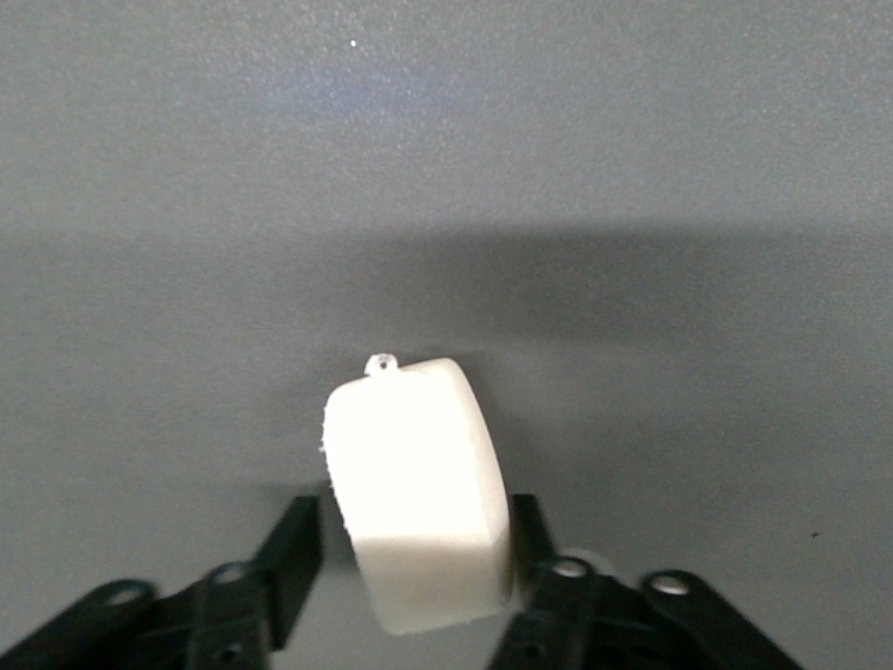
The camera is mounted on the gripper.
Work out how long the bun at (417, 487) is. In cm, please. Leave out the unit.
6.9
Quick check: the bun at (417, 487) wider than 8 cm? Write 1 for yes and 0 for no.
0
